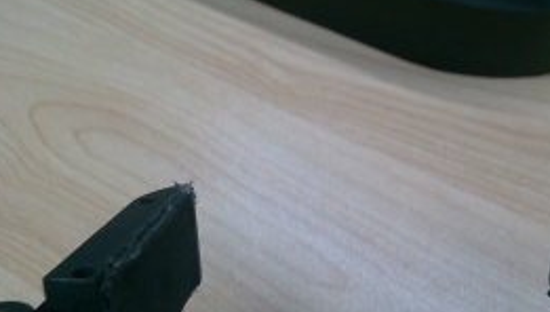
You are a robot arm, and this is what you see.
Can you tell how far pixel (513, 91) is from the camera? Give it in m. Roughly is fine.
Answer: about 0.17 m
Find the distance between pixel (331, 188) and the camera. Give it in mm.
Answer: about 143 mm
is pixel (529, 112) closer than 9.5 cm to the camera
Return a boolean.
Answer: false
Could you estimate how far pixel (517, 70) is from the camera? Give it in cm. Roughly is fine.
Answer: about 17 cm
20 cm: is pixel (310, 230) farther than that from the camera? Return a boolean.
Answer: false
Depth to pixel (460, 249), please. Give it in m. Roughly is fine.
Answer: about 0.13 m
